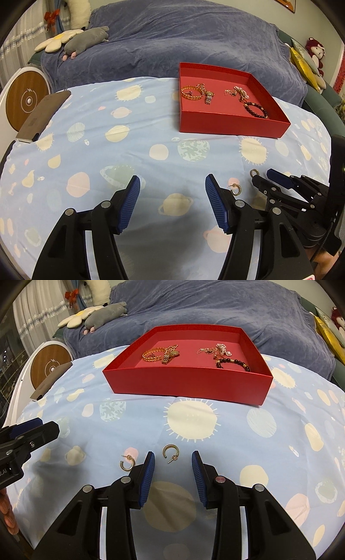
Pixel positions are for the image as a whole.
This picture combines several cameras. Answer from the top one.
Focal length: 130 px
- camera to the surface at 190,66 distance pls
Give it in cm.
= 34.5
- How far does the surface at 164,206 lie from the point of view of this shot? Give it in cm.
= 16.0
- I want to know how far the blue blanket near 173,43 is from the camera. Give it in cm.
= 67.3
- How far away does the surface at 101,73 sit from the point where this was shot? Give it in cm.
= 67.8
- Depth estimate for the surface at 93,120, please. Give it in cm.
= 24.3
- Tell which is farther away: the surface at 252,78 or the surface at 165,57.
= surface at 165,57
